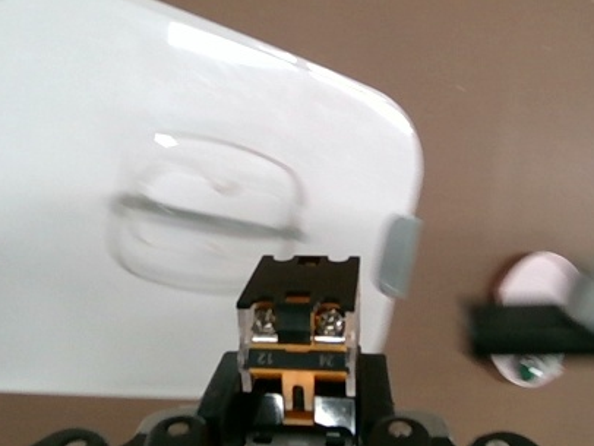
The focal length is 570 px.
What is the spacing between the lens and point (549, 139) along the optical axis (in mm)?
739

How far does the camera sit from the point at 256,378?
14.2 centimetres

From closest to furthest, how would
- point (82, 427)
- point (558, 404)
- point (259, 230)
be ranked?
point (259, 230), point (82, 427), point (558, 404)

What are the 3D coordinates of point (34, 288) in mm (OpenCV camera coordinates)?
(-145, 36, 326)

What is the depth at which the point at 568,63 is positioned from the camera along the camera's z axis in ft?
2.42

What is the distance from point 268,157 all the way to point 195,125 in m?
0.05

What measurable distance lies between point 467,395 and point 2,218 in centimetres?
60.3

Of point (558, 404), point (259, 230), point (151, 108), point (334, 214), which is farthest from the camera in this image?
point (558, 404)

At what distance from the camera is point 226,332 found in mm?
386

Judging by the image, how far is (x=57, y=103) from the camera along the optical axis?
318 mm

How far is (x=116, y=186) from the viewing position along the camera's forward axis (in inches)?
13.35

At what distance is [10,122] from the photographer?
309 mm

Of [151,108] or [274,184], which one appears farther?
[274,184]

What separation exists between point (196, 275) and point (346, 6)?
1.119ft

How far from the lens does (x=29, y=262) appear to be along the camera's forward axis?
323mm

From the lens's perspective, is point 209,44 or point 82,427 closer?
point 209,44

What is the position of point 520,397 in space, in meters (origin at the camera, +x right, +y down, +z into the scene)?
(0.310, 0.242, 0.778)

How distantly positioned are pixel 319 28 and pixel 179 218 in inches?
11.44

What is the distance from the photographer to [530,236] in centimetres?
74.6

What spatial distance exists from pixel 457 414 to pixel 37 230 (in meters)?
0.58

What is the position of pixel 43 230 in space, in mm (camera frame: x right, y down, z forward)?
(-140, 4, 324)

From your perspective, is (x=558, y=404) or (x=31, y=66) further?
(x=558, y=404)

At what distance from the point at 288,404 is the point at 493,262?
63.2cm
